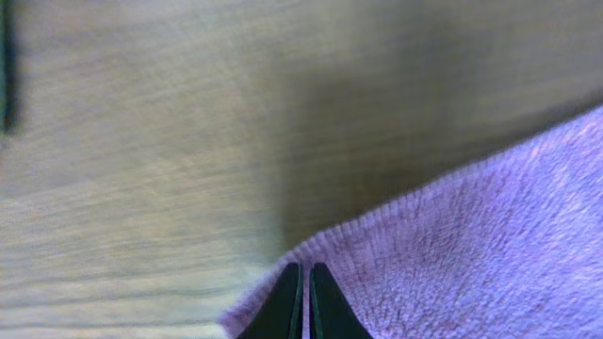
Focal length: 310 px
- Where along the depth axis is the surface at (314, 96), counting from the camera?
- About 120 millimetres.
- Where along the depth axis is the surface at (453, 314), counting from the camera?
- About 104 millimetres.
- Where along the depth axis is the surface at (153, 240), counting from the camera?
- About 135 millimetres.
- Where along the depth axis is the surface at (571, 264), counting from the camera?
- About 97 millimetres.
